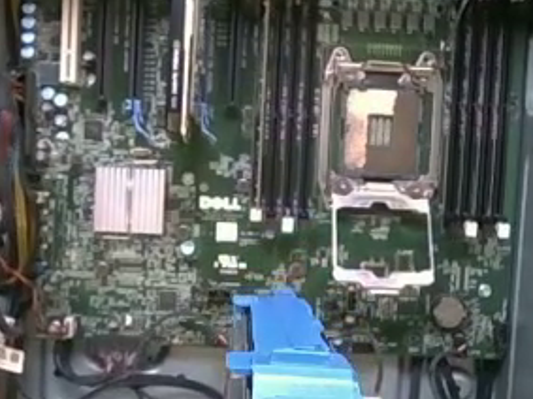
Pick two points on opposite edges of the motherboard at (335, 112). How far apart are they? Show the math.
Real span ≈ 30.5 cm
Edges: (36, 104), (518, 118)
Apparent span = sqrt((518 - 36)^2 + (118 - 104)^2) = 482 px
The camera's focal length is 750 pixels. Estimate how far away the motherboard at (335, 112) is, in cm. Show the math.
Depth = focal length * real span / apparent span = 750 * 30.5 / 482 = 47.5 cm
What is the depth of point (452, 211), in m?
0.476
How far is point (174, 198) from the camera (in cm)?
47.6
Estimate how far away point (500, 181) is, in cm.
47.4
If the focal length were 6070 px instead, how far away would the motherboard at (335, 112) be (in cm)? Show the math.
Depth = focal length * real span / apparent span = 6070 * 30.5 / 482 = 384.1 cm
